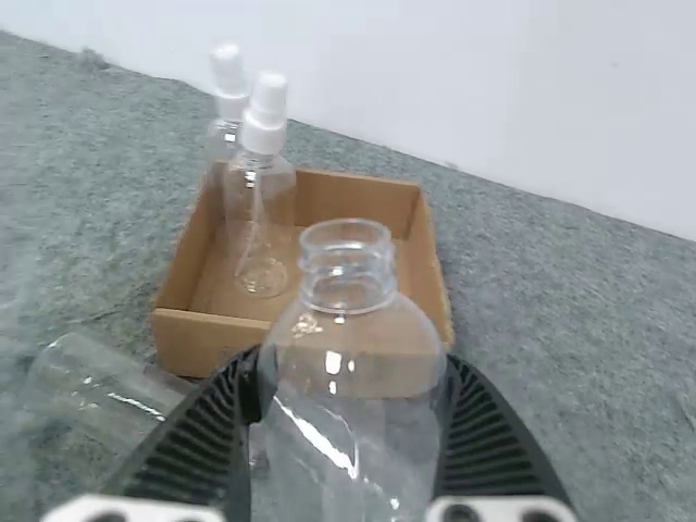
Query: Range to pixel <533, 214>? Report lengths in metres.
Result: Approx. 0.513 metres
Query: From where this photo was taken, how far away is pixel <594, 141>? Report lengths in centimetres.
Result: Approx. 54.3 centimetres
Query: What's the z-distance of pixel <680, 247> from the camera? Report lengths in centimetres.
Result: Approx. 51.2 centimetres
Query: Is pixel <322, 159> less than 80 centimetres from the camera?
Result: Yes
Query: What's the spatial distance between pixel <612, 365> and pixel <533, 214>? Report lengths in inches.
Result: Approx. 7.2 inches
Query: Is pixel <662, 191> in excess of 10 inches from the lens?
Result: Yes
